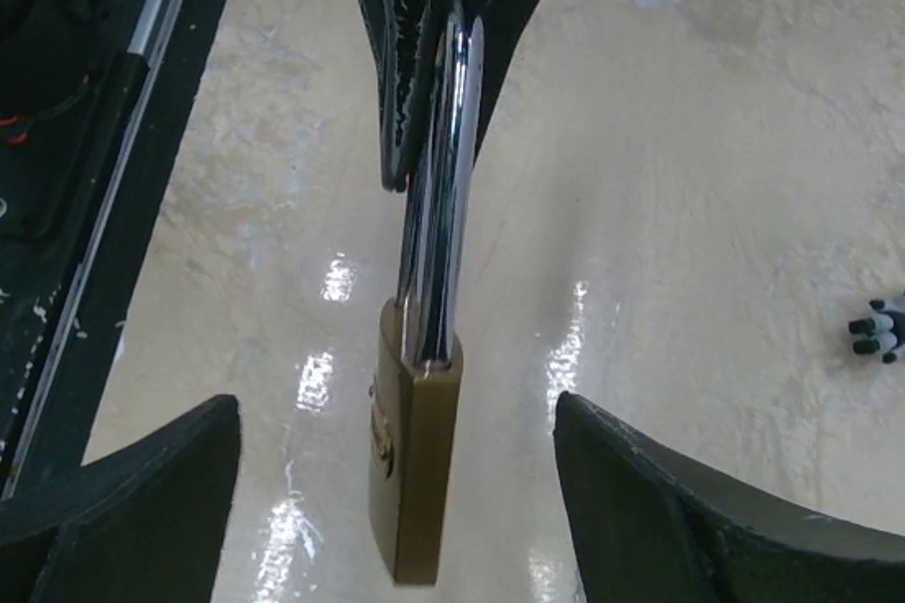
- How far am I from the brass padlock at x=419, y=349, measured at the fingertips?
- 3.3 cm.
